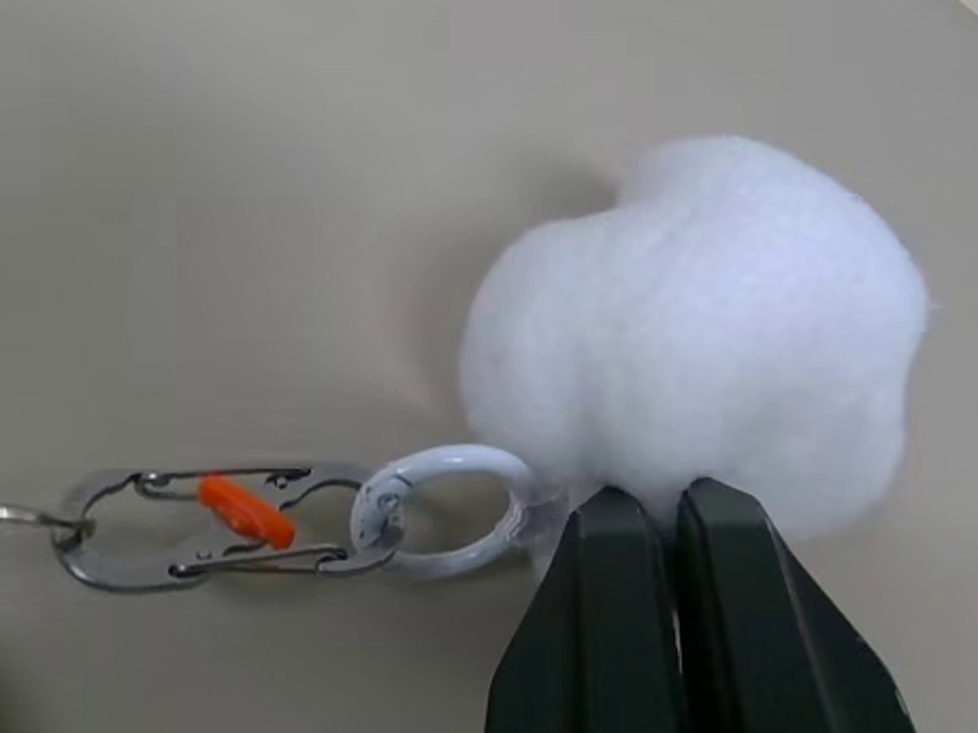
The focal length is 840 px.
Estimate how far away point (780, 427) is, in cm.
9.6
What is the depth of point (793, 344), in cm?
9.5
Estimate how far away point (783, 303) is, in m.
0.094
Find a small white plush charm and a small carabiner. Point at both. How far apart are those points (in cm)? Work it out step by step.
Small white plush charm: at (721, 327), depth ≈ 8.9 cm
Small carabiner: at (233, 542), depth ≈ 10.0 cm
Difference in the image plane ≈ 6.1 cm
Depth difference = 10.0 - 8.9 = 1.1 cm
Straight-line distance = √(difference in the image plane² + depth difference²) = √(6.1² + 1.1²) = 6.2 cm
